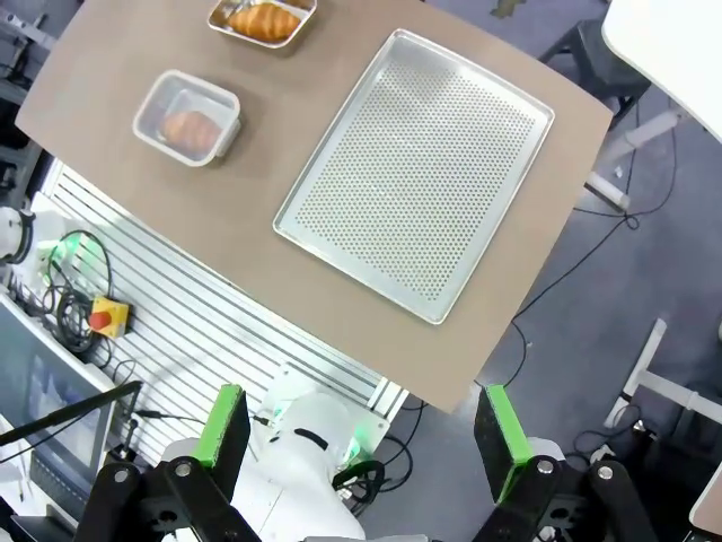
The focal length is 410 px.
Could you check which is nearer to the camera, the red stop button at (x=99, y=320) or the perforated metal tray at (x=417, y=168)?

The perforated metal tray

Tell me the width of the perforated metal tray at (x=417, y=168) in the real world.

Around 31.0 centimeters

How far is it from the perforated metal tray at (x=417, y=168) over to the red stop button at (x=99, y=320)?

Around 68.8 centimeters

